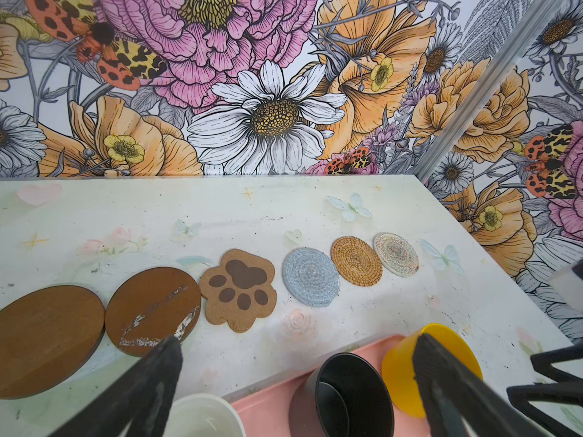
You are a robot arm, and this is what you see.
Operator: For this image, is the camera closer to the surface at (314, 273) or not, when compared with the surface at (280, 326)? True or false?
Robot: False
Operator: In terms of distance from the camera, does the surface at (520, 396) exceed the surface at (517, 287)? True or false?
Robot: False
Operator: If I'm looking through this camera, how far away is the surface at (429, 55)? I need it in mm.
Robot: 537 mm
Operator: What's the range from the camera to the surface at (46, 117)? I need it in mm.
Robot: 387 mm
